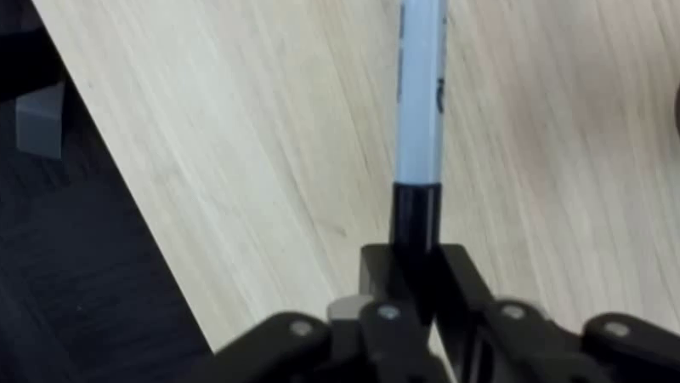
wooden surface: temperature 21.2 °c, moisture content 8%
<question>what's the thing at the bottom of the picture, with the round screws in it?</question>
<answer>it's the robot's gripper.</answer>
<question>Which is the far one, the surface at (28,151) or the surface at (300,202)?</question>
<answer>surface at (28,151)</answer>
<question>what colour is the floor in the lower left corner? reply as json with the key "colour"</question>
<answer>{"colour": "black"}</answer>
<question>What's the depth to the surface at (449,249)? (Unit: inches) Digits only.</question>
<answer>6.5</answer>
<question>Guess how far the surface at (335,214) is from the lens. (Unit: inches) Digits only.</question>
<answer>10.3</answer>
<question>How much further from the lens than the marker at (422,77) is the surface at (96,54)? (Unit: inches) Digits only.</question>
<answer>3.2</answer>
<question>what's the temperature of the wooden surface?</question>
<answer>the wooden surface is at 21.2 °c.</answer>
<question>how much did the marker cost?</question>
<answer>i can't tell what it cost from a photo.</answer>
